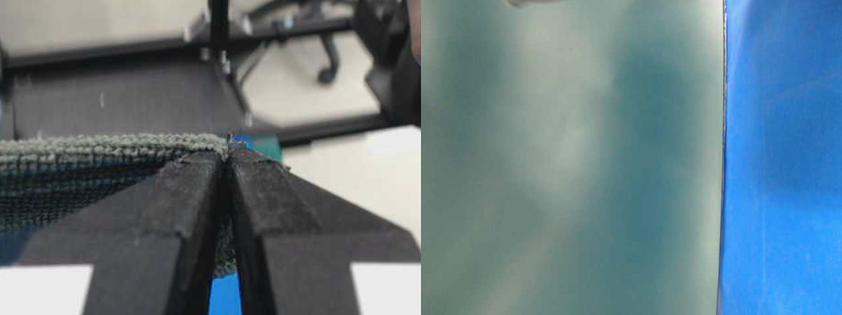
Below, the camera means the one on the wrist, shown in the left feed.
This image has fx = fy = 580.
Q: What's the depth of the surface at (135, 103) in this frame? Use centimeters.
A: 51.8 cm
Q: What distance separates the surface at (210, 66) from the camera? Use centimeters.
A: 56.0 cm
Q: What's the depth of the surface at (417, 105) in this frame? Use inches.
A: 16.2 in
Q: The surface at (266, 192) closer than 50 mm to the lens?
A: no
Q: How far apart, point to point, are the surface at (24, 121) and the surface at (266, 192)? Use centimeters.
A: 43.2 cm
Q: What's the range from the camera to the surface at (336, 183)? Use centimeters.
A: 48.1 cm
